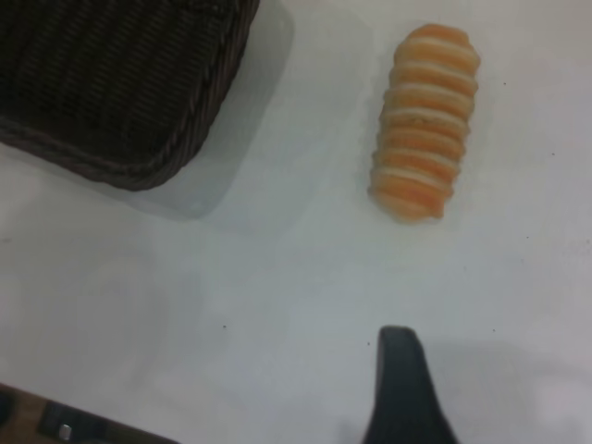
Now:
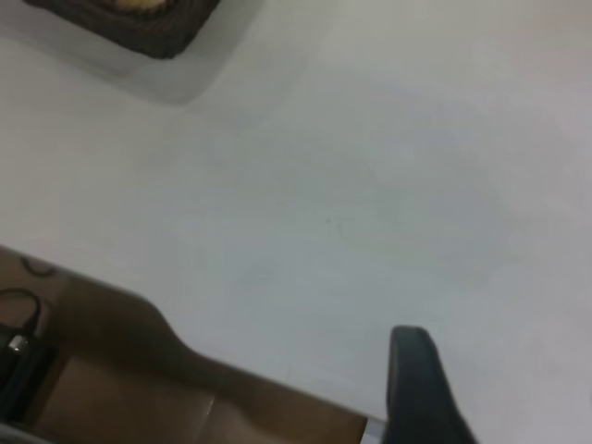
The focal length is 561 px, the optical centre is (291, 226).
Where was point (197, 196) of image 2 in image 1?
[226, 325]
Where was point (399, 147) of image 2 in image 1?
[441, 247]
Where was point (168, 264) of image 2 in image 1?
[204, 406]
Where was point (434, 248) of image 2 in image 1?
[489, 368]
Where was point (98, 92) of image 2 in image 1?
[114, 214]
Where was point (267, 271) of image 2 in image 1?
[307, 407]
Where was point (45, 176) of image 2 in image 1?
[73, 316]
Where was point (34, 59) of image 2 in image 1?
[46, 184]
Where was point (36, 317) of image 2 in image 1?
hidden
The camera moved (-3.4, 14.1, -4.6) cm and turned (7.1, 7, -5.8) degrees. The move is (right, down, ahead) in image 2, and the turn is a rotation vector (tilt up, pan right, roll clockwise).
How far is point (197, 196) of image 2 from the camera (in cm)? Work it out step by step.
Same point in image 1: (226, 325)
Lens distortion: small
Corrected for the turn = (226, 325) rotated by (-7.1, -7, 5.8) degrees = (138, 391)
Parallax in y = 391 − 196 = 195 px
Pixels from centre = 391 − 226 = 165 px
Depth = (focal length × move down − pixels from centre × move ahead) ÷ parallax = (561 × 14.1 − 165 × (-4.6)) ÷ 195 = (7910.1 − (-759)) ÷ 195 = 8669.1 ÷ 195 = 44.5 cm
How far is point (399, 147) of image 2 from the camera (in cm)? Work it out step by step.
Same point in image 1: (441, 247)
Lens distortion: small
Corrected for the turn = (441, 247) rotated by (-7.1, -7, 5.8) degrees = (365, 327)
Parallax in y = 327 − 147 = 180 px
Pixels from centre = 327 − 226 = 101 px
Depth = (focal length × move down − pixels from centre × move ahead) ÷ parallax = (561 × 14.1 − 101 × (-4.6)) ÷ 180 = (7910.1 − (-464.6)) ÷ 180 = 8374.7 ÷ 180 = 46.5 cm
